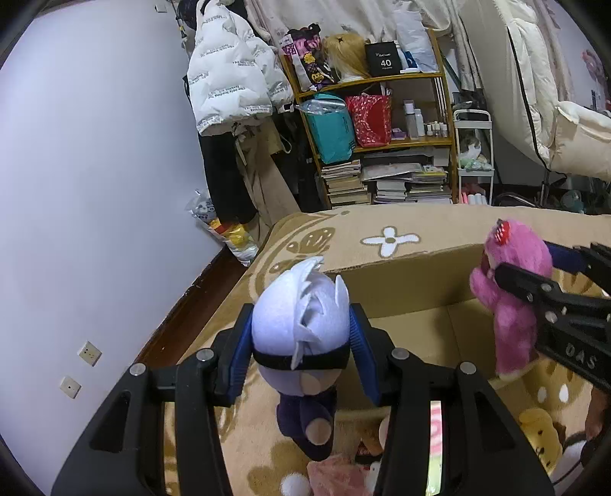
Operator: Estimate the camera's range to the doll at (302,336).
(A) 17.0 centimetres
(B) 34.5 centimetres
(C) 8.4 centimetres
Robot: C
Operator: Estimate the camera's range to the point at (400,370).
(A) 6.4 centimetres
(B) 3.1 centimetres
Robot: A
Operator: Estimate the camera's range to the point at (319,129).
(A) 95.0 centimetres
(B) 55.4 centimetres
(C) 32.3 centimetres
Robot: A
Operator: Estimate the camera's range to the point at (357,327).
(A) 9.1 centimetres
(B) 5.7 centimetres
Robot: A
Operator: Estimate the camera's range to the point at (413,210).
(A) 24.2 centimetres
(B) 11.5 centimetres
(C) 50.6 centimetres
Robot: C
Operator: Estimate the camera's range to the point at (240,416).
(A) 52.2 centimetres
(B) 24.4 centimetres
(C) 5.3 centimetres
(D) 11.4 centimetres
Robot: B
Operator: Quick one: depth of the point at (171,324)?
(A) 100.7 centimetres
(B) 53.8 centimetres
(C) 188.5 centimetres
(D) 352.9 centimetres
Robot: A
